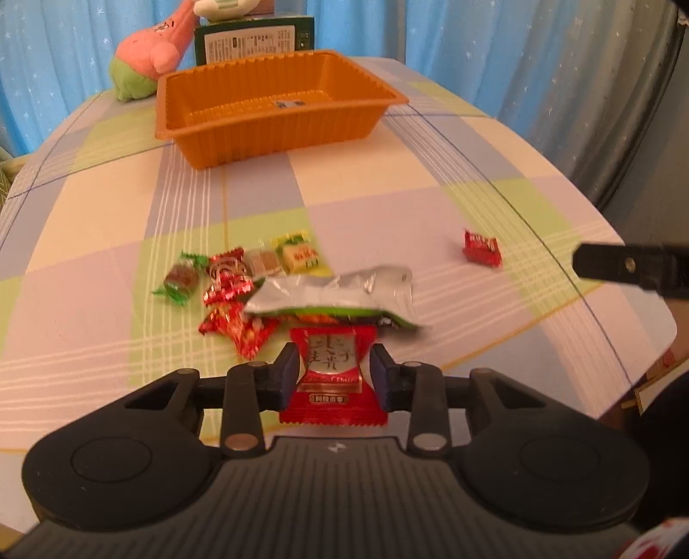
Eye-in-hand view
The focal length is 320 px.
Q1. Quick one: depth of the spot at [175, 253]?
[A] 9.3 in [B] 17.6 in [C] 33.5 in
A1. A

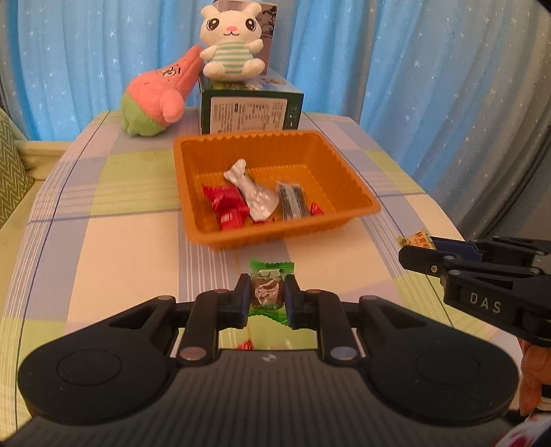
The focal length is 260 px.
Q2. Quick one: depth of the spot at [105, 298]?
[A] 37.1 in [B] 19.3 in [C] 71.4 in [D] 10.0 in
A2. D

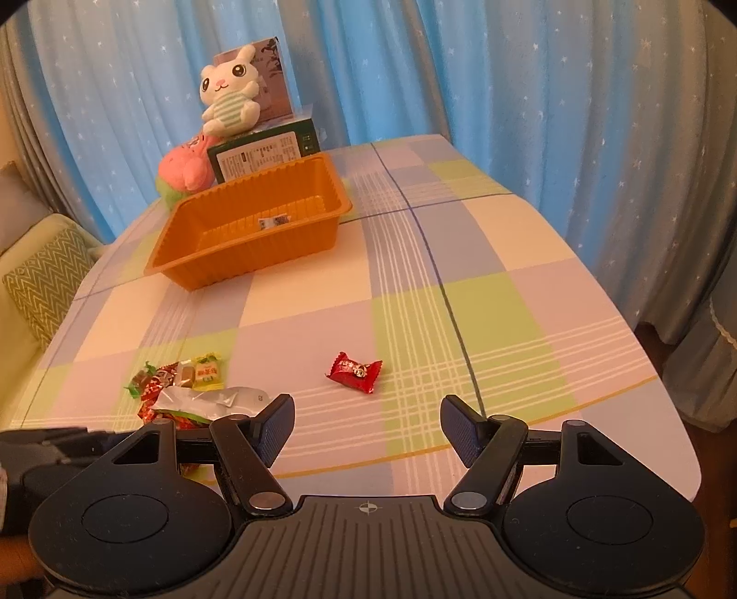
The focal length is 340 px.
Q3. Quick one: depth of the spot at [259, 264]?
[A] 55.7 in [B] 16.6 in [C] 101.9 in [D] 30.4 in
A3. B

